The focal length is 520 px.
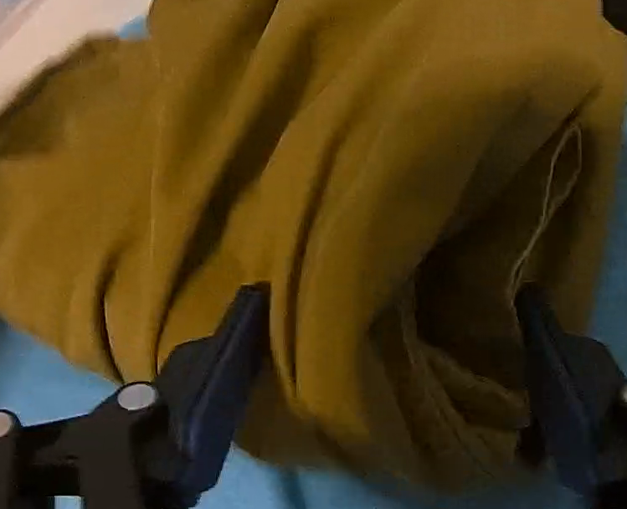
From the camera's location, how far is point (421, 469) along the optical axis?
99 millimetres

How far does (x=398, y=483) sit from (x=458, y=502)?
1.6cm

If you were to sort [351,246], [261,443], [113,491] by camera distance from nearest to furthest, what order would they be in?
[113,491] < [351,246] < [261,443]

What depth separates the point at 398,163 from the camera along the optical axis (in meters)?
0.077

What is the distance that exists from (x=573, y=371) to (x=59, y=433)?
0.271ft

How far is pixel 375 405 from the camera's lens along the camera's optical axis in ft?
0.298

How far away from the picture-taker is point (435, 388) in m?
0.094

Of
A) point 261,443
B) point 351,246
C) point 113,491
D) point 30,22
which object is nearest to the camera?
point 113,491

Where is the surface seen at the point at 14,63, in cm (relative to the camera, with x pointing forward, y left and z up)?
(56.8, 40.5, 22.9)

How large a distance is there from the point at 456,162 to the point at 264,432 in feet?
0.242

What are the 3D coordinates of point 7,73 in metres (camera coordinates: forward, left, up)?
(0.587, 0.428, 0.223)

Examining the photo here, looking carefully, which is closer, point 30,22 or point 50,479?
point 50,479

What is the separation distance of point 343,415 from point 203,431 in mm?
27

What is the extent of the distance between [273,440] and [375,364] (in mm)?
39

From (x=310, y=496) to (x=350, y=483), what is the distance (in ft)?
0.039

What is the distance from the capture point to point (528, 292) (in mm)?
95

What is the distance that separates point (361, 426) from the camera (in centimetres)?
9.1

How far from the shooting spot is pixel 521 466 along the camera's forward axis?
10.1 cm

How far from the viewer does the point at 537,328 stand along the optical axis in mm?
88

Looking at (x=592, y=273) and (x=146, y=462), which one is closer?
(x=146, y=462)

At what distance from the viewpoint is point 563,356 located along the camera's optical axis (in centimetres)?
8.0

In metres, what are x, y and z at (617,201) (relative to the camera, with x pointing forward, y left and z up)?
(0.124, -0.083, 0.012)

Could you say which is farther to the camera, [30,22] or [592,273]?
[30,22]
